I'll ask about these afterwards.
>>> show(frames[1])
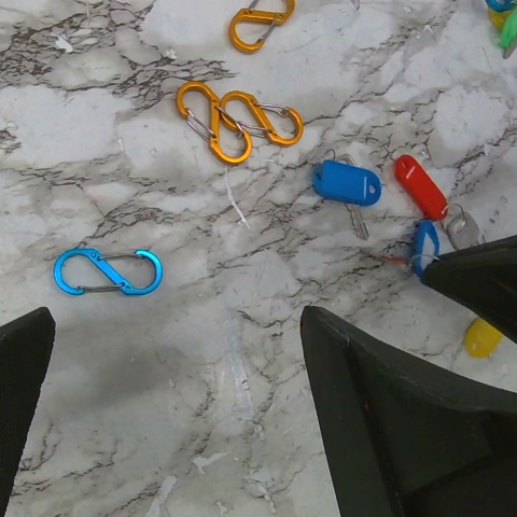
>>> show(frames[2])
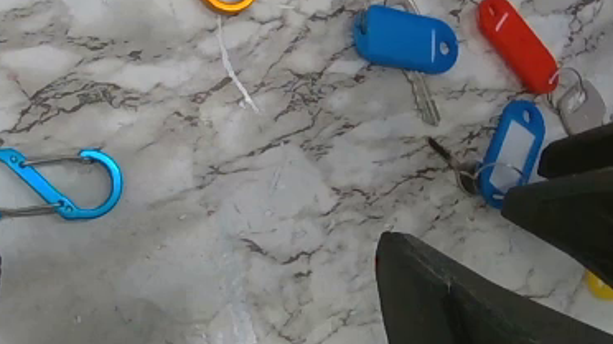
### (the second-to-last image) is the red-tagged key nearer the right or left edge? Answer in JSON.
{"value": "right"}

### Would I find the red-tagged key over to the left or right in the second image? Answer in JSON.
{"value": "right"}

